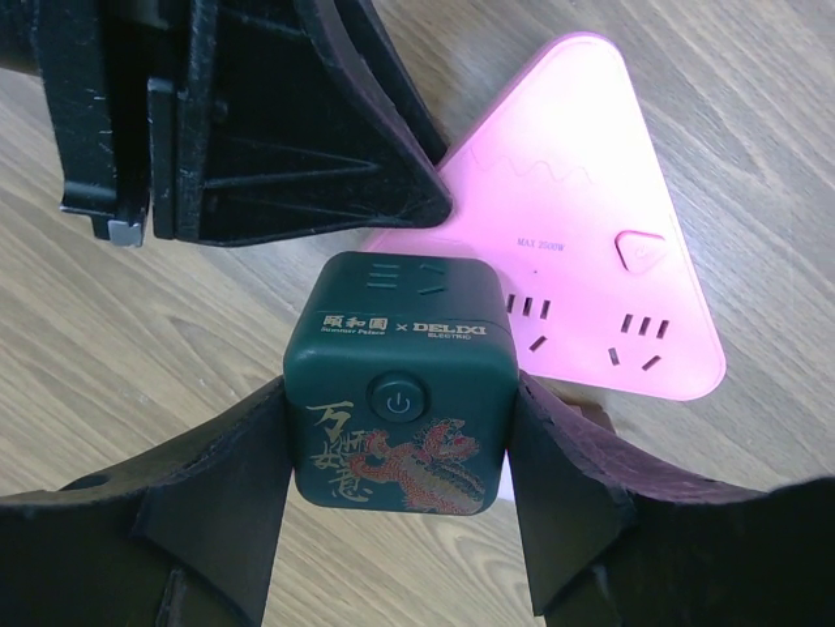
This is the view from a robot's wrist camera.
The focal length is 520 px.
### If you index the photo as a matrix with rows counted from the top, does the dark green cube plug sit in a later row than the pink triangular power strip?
yes

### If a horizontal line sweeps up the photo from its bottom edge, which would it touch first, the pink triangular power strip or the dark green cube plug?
the dark green cube plug

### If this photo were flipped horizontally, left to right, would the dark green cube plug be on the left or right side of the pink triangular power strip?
right

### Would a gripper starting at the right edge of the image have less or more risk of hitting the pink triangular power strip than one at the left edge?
more

